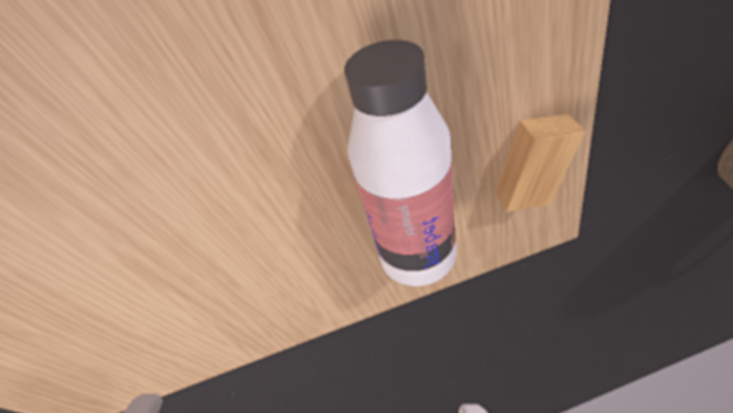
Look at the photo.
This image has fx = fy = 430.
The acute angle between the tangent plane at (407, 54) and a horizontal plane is 90 deg.
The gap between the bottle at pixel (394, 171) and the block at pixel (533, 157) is 3.6cm.
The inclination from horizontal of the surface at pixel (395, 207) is 26 deg.
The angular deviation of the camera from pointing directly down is 48 deg.
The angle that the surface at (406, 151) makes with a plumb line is 69 deg.
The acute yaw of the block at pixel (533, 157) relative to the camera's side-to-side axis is 88 deg.
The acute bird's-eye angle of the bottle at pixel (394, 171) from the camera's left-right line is 79 deg.
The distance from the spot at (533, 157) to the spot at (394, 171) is 9.3cm.
